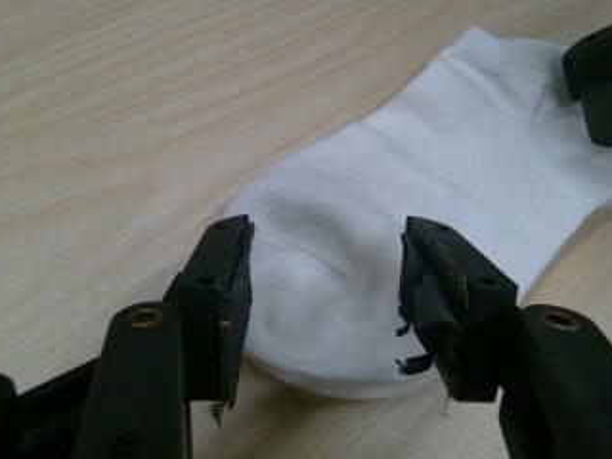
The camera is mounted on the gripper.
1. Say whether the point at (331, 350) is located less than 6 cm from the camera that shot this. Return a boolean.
False
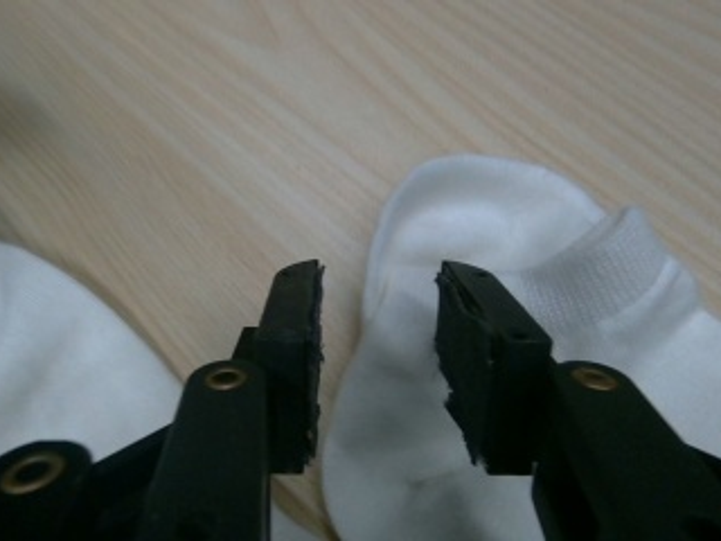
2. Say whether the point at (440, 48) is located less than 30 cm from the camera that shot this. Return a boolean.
True
